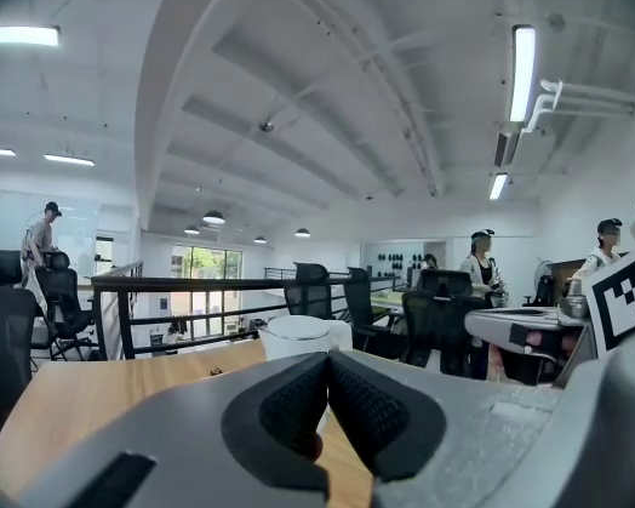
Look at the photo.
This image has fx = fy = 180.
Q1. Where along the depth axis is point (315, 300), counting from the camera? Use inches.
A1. Around 57.3 in

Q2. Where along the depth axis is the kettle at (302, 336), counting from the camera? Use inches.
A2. Around 12.7 in

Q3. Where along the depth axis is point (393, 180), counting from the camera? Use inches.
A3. Around 182.5 in

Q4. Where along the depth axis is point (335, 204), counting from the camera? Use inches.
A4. Around 257.2 in

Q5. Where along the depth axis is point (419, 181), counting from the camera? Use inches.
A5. Around 171.7 in

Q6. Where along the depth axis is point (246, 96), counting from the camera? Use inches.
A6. Around 89.0 in

